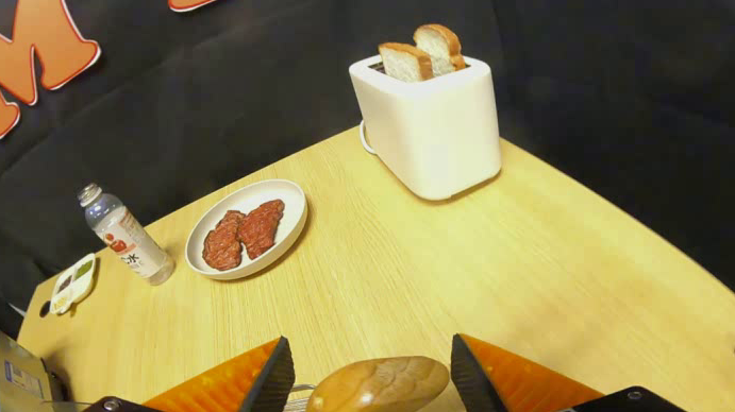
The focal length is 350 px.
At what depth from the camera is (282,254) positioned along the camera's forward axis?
0.404 meters

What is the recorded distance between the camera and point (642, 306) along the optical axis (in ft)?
0.676

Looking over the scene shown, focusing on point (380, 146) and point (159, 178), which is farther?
point (159, 178)

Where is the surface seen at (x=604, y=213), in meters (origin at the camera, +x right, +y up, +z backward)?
(0.252, -0.012, -0.301)

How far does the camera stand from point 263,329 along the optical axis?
32.8 cm

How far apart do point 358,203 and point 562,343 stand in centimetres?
32.0

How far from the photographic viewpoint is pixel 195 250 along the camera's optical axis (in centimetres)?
45.6

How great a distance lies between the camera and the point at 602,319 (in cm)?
21.7

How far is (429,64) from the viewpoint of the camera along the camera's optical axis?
31.1 cm

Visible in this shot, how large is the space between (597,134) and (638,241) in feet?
1.375

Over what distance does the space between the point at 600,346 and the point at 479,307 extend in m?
0.116

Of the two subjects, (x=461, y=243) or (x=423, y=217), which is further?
(x=423, y=217)

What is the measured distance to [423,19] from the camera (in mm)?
601

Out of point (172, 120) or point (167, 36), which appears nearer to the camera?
point (167, 36)

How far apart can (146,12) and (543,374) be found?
72.2cm

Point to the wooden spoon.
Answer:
(372, 394)

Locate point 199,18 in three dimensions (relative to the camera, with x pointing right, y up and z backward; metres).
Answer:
(-0.301, 0.376, -0.469)

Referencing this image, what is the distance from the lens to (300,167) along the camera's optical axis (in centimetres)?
61.1
